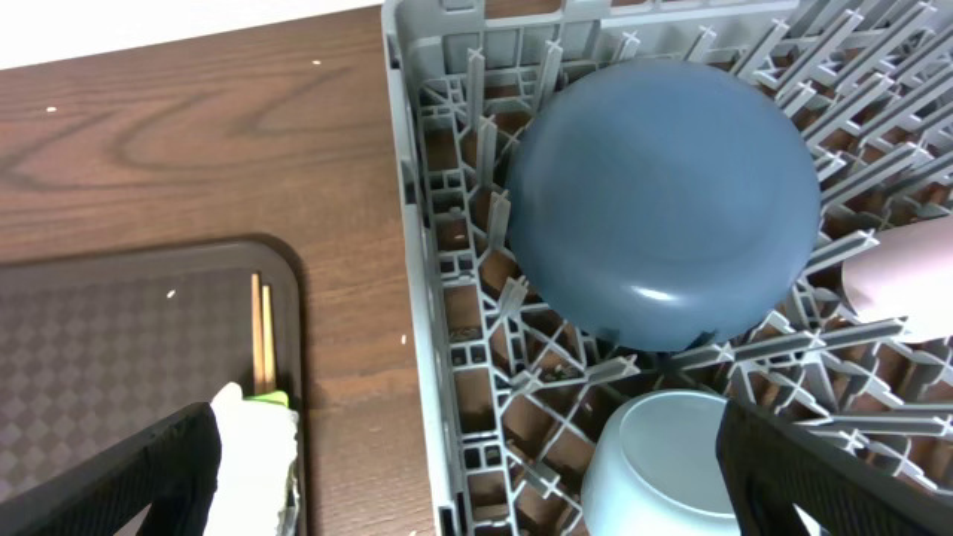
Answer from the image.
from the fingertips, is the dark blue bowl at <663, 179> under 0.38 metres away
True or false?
True.
